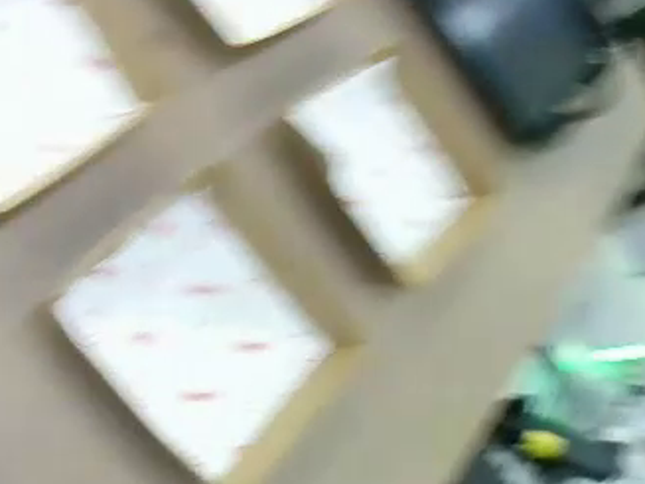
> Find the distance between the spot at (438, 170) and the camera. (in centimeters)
It's 55 cm away.
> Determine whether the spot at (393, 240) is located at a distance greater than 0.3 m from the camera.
Yes.
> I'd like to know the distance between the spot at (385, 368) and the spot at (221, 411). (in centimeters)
Somewhere around 12 cm.
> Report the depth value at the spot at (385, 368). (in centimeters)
46 cm, roughly.
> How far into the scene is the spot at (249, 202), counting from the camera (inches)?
It's 17 in away.
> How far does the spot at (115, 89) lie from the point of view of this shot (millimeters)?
The camera is 413 mm from the spot at (115, 89).
